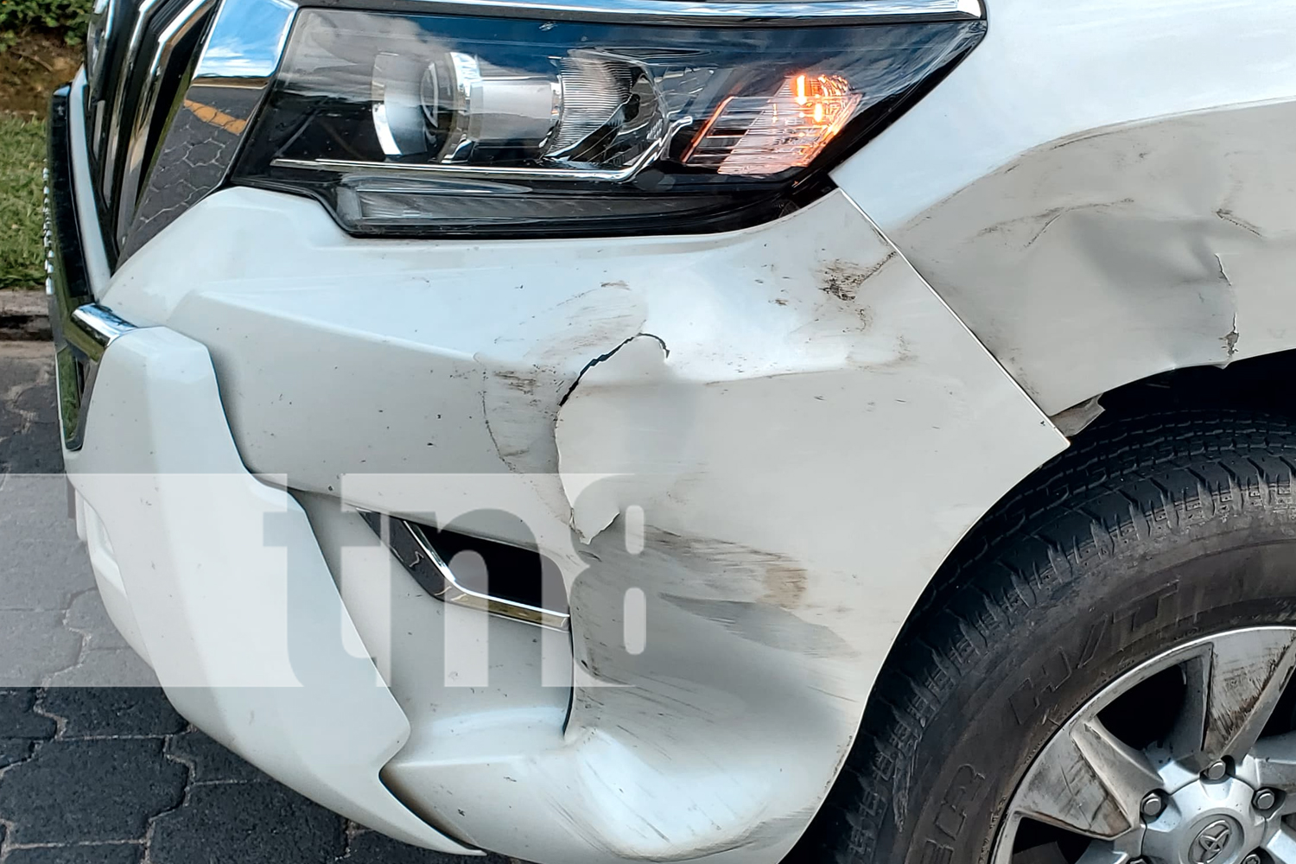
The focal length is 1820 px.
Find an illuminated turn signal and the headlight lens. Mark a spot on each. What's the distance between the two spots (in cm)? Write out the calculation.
Illuminated turn signal: at (774, 127), depth ≈ 159.4 cm
Headlight lens: at (573, 118), depth ≈ 162.6 cm
Difference across the image ≈ 17.8 cm
Depth difference = 162.6 − 159.4 = 3.2 cm
Straight-line distance = √(difference across the image² + depth difference²) = √(17.8² + 3.2²) = 18.1 cm
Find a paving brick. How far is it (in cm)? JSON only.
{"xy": [113, 711], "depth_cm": 257.2}
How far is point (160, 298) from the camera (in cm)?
166.3
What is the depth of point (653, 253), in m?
1.59
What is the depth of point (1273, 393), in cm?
188.1
